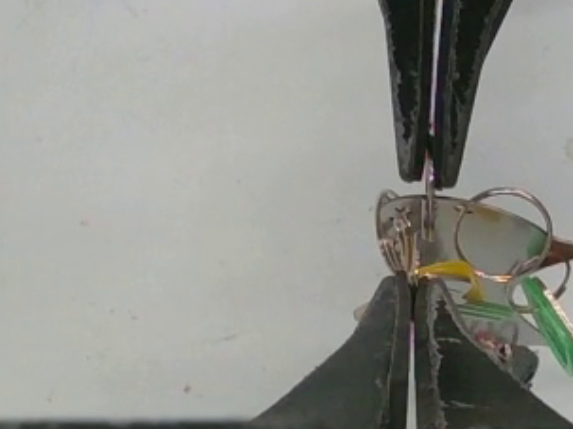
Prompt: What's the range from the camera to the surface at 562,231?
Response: 38.3cm

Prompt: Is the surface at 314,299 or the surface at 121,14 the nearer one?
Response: the surface at 314,299

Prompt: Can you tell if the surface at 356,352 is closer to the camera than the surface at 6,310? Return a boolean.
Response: true

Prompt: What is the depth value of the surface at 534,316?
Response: 19.3cm

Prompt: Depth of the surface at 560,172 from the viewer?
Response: 39.6cm

